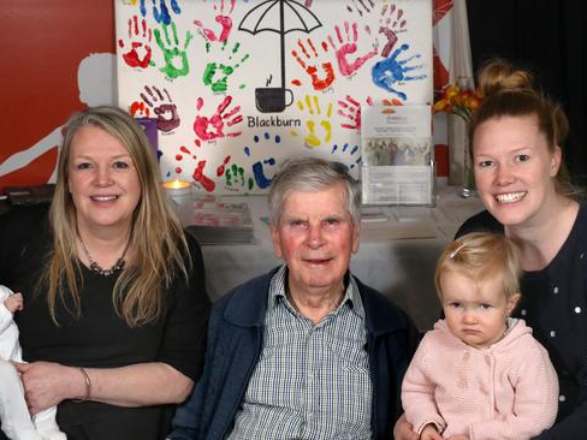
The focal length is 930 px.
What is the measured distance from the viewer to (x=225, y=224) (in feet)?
9.23

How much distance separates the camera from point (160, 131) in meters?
3.18

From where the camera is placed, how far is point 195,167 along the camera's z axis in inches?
126

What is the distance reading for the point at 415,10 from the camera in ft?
10.5

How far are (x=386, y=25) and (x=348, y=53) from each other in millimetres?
163

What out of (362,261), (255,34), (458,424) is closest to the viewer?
(458,424)

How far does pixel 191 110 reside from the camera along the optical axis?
10.4 ft

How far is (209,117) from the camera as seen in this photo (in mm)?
3191

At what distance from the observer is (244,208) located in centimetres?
305

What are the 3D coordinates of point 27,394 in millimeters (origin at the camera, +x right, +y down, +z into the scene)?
(-589, 387, 2035)

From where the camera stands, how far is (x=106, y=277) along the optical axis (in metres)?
2.15

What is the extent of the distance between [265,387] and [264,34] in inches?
60.3

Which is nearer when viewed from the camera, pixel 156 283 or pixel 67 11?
pixel 156 283

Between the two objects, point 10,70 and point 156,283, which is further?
point 10,70

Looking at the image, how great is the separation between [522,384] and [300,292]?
522 millimetres

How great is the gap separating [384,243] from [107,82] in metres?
1.21

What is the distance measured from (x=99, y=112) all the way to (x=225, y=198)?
3.55 feet

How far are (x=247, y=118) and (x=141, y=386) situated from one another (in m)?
1.35

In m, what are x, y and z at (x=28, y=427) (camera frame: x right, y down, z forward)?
(-0.58, 0.45, 2.00)

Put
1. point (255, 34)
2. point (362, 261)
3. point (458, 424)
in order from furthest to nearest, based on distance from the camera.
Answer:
1. point (255, 34)
2. point (362, 261)
3. point (458, 424)

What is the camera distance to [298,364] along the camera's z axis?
202cm

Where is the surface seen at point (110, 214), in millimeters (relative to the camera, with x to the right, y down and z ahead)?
(-417, -12, 2097)
